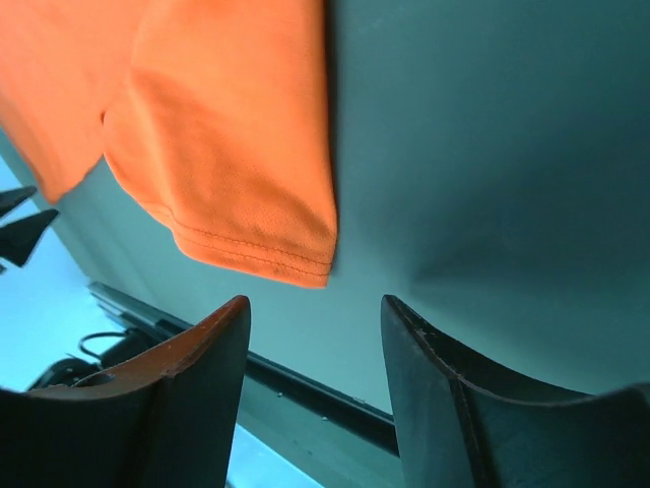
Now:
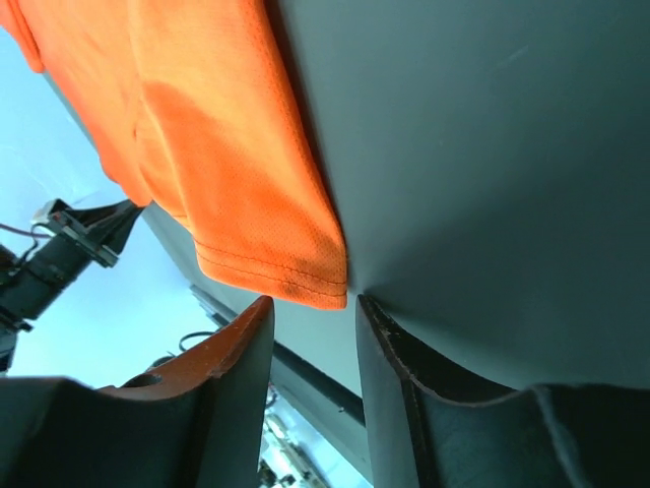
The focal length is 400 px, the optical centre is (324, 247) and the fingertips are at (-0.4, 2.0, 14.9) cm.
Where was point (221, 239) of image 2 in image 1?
[212, 223]
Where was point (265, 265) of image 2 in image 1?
[256, 248]
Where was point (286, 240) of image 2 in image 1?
[280, 225]
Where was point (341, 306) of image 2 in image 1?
[323, 284]
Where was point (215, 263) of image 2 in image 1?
[203, 245]
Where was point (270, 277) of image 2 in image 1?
[260, 258]
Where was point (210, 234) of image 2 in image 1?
[200, 218]
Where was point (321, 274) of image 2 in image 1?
[310, 256]
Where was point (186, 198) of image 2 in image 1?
[172, 183]
